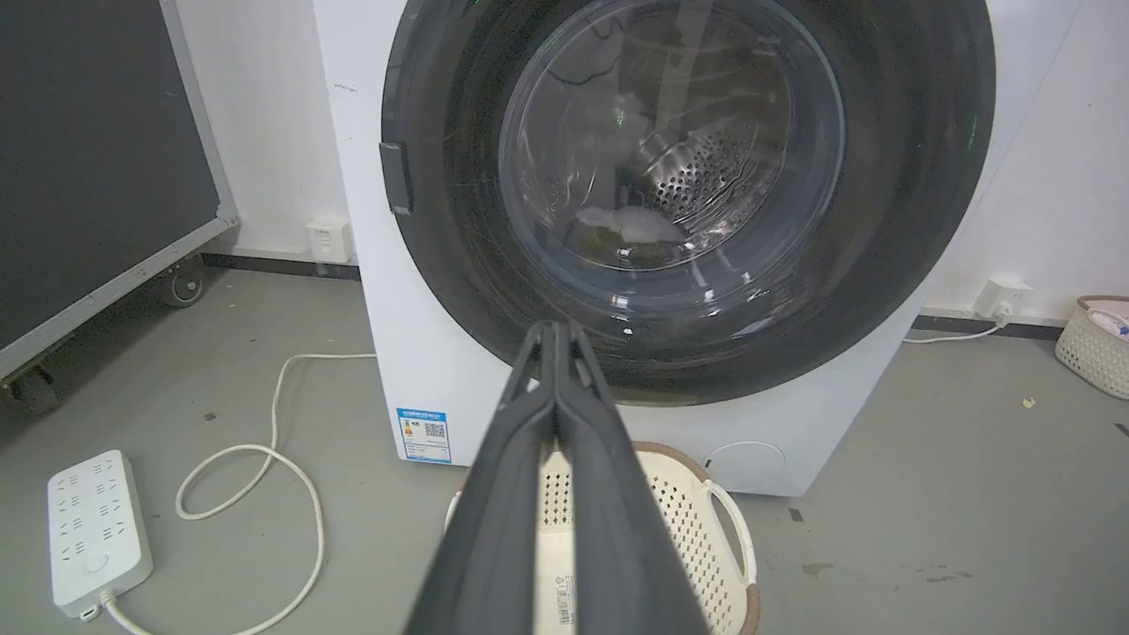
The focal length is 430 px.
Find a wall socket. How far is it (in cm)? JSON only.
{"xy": [1005, 292], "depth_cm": 98.3}
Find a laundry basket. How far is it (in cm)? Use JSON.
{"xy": [723, 576], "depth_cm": 45.3}
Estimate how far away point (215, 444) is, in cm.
69.3
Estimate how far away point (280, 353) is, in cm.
89.4
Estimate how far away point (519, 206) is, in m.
0.442
